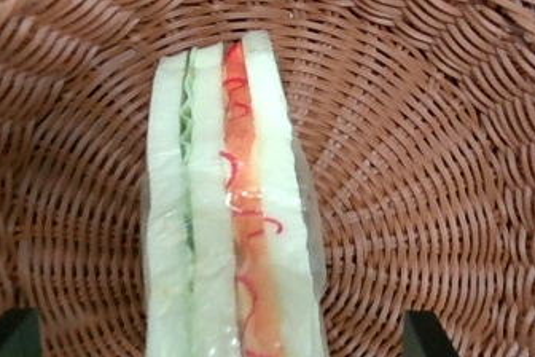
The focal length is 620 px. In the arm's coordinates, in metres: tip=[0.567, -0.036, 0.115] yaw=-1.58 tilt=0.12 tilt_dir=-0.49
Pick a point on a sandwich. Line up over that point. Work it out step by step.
Sandwich: at (231, 258)
Spot straight below the gripper: (226, 313)
Gap right in the image ≈ 0.002 m
Gap up in the image ≈ 0.012 m
Image right, in the arm's axes = (cos(yaw), sin(yaw)) = (cos(-1.58), sin(-1.58)) = (-0.009, -1.000)
Image up, in the arm's axes = (-sin(yaw), cos(yaw)) = (1.000, -0.009)
Move = gap right × image right + gap up × image up = 0.002 × (-0.009, -1.000) + 0.012 × (1.000, -0.009) = (0.012, -0.002) m
Target = tip + move = (0.567, -0.036) + (0.012, -0.002) = (0.579, -0.038) m
Distance to move = √(0.012² + (-0.002)²) = 0.012 m
Lined up before moving (within 0.02 m)? 0.012 < 0.02, so yes
